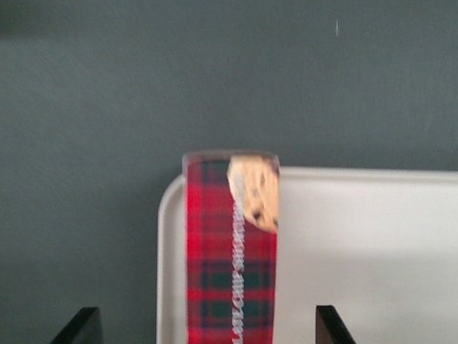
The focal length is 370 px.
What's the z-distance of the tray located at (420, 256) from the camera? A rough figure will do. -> I'd estimate 244 millimetres.
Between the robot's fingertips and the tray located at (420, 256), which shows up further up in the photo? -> In the photo, the tray located at (420, 256) appears further up.
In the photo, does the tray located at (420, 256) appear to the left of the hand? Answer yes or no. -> No
